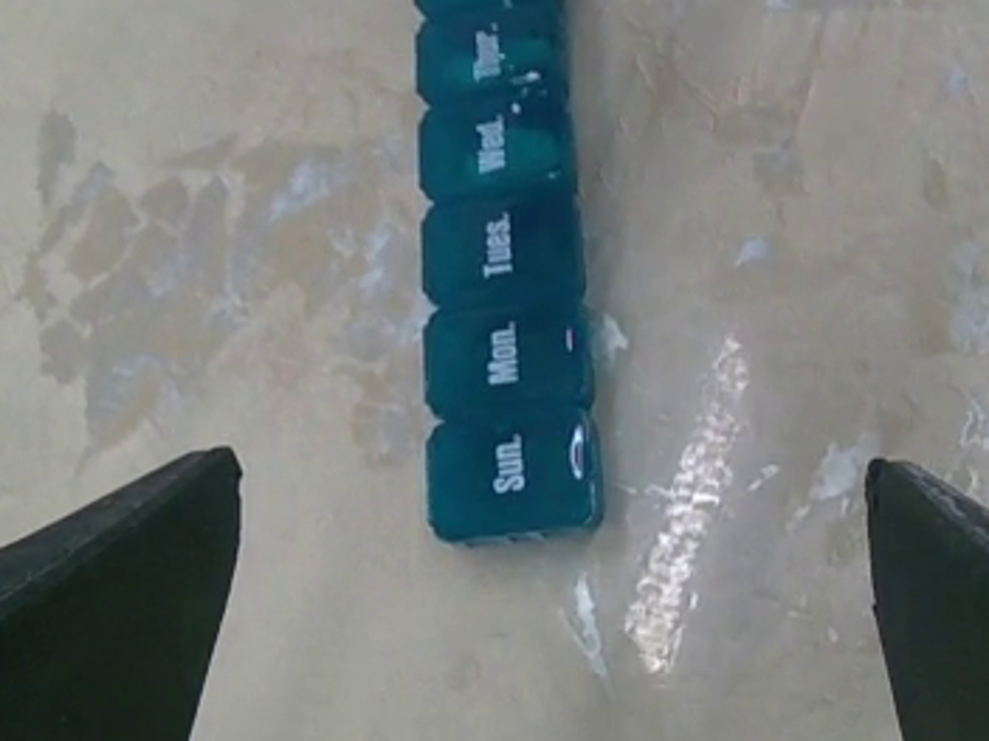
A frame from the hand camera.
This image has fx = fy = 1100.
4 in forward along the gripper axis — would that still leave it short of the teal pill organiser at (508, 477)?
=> No
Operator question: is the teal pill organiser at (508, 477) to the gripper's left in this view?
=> Yes
